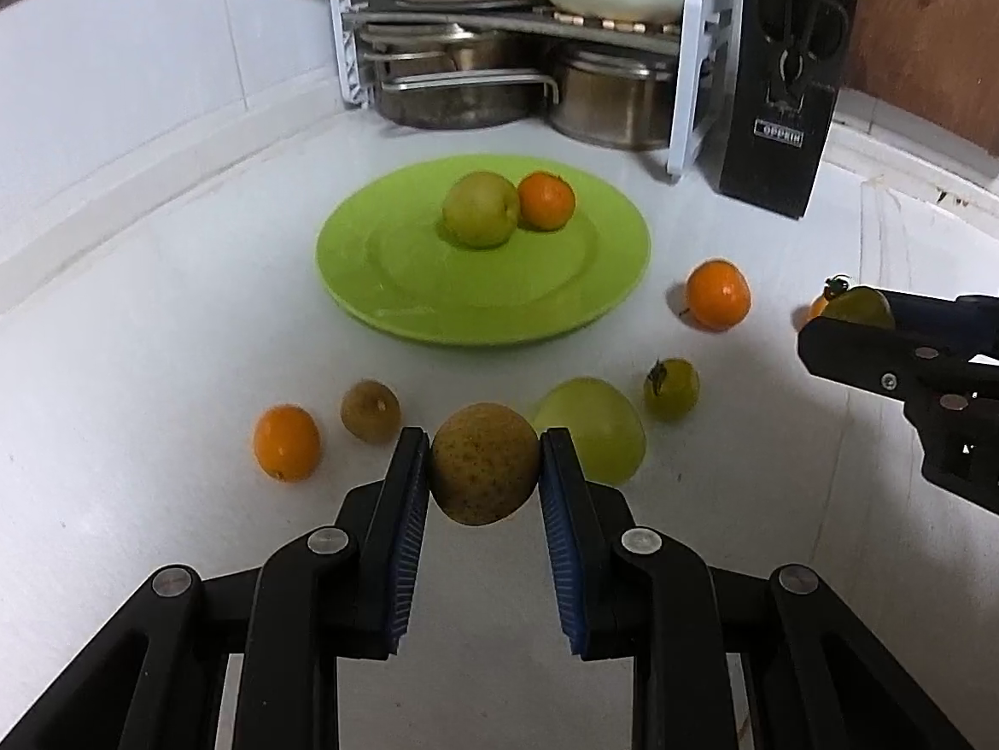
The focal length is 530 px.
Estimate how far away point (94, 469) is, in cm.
22.1
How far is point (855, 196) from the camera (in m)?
0.423
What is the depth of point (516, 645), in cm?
16.7
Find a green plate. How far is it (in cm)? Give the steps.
Position in the image: (387, 276)
Edge pixels: (314, 251), (650, 251)
Span in pixels = 650 − 314 = 336 px
Physical span ≈ 21.7 cm
Distance = focal length × physical span / span in pixels = 530 × 21.7 / 336 = 34.2 cm
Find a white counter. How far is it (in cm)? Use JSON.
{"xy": [62, 412], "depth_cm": 24.9}
